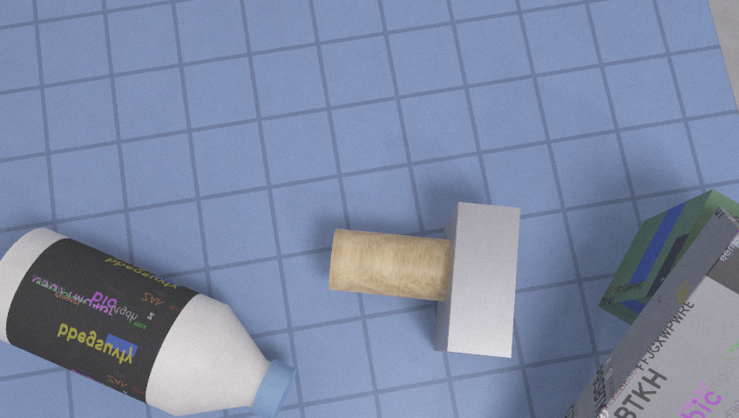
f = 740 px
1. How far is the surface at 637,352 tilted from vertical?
Around 0 deg
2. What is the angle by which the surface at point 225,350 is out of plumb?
Around 50 deg
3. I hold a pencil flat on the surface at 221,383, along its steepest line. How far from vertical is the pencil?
Around 56 deg
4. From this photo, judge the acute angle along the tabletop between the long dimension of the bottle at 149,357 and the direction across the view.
Around 22 deg
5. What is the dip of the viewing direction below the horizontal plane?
Around 79 deg
